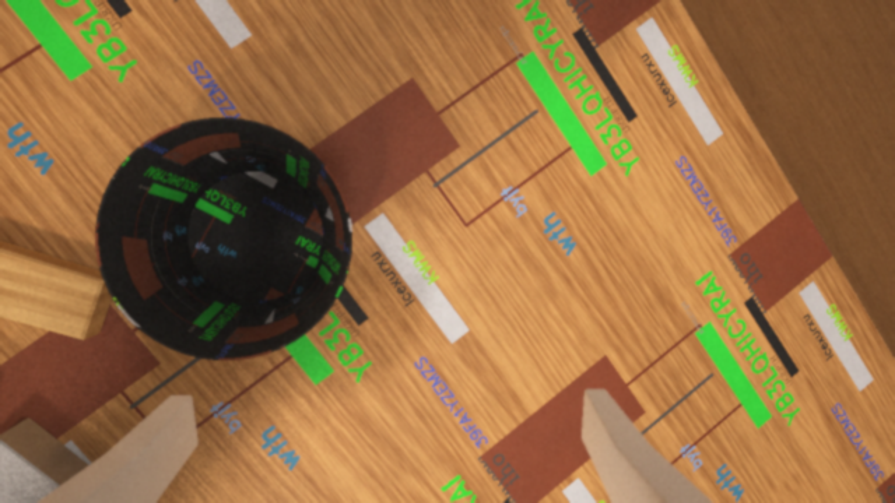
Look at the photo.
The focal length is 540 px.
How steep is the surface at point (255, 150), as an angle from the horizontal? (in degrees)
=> 77
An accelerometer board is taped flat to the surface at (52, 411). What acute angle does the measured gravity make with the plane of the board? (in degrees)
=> 90
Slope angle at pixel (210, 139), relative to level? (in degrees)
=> 78
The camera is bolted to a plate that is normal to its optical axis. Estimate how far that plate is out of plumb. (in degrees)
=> 79
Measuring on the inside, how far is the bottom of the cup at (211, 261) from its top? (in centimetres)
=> 6.7
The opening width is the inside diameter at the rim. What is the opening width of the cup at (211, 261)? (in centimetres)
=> 9.7
